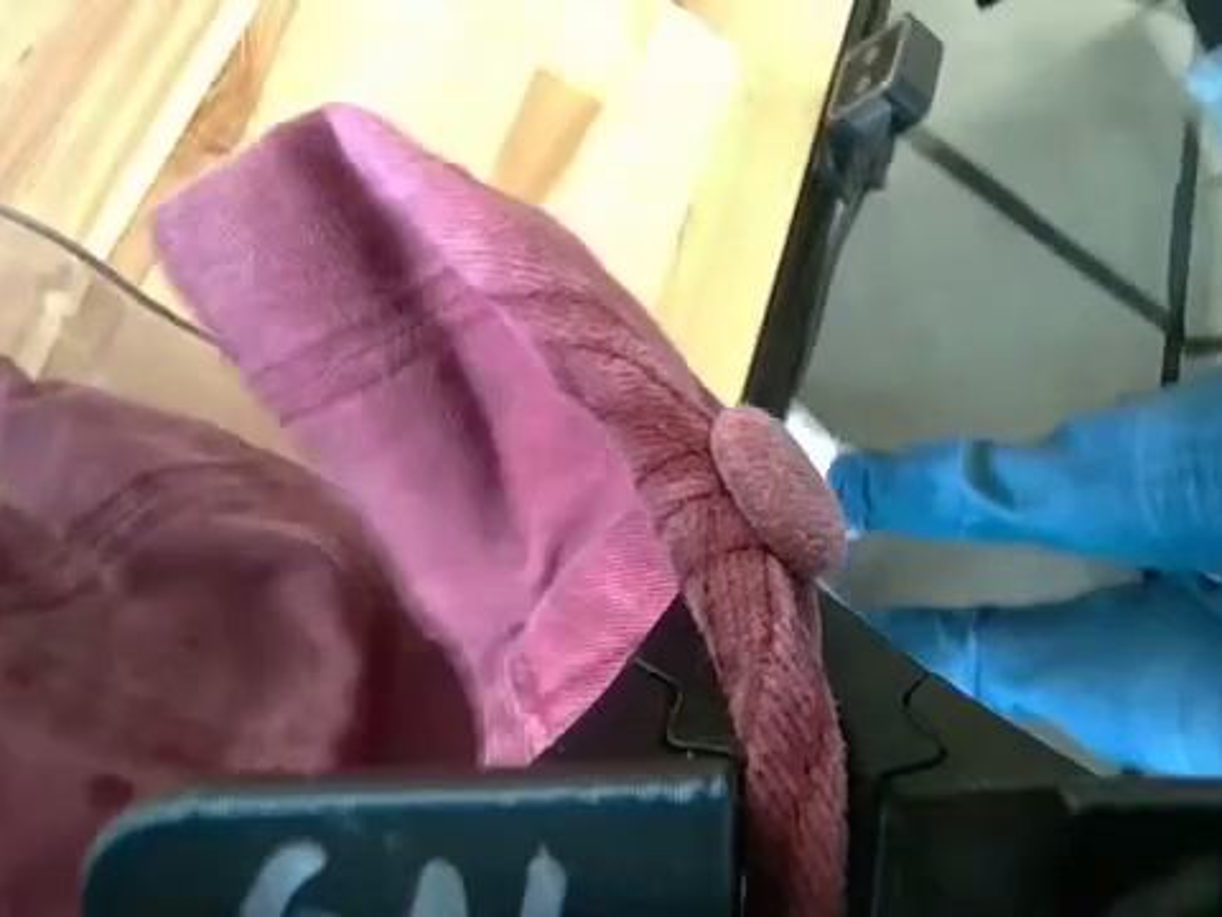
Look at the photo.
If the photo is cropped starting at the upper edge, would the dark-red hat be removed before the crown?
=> Yes.
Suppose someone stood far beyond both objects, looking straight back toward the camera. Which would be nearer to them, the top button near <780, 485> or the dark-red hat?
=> The dark-red hat.
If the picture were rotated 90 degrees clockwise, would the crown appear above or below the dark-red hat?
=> Below.
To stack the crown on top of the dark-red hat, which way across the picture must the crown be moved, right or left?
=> Left.
